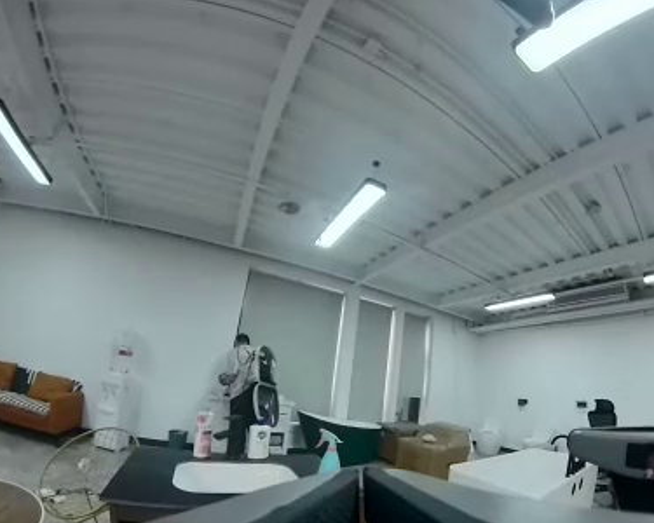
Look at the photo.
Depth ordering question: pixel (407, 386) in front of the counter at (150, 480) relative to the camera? no
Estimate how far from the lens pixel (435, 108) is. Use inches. 64.9 inches
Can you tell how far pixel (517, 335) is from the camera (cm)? 423.1 centimetres
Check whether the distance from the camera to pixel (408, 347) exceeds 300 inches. no
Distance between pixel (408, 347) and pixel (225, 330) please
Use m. 3.094 metres
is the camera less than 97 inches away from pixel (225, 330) no
